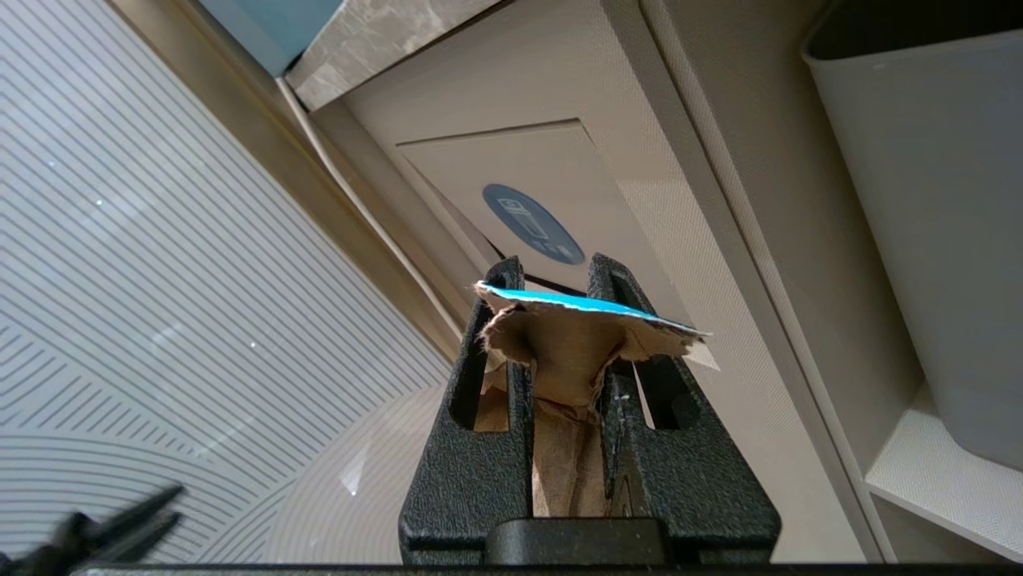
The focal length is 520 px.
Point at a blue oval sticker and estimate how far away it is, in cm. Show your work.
Position in the image: (516, 209)
Edge pixels: (488, 184), (578, 263)
Size in the image = sqrt((578 - 488)**2 + (263 - 184)**2) = 120 px
Physical size ~ 9.2 cm
Distance = focal length * physical size / size in the image = 520 * 9.2 / 120 = 39.9 cm
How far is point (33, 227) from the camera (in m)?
0.498
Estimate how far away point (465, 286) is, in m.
0.637
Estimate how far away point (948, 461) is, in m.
0.329
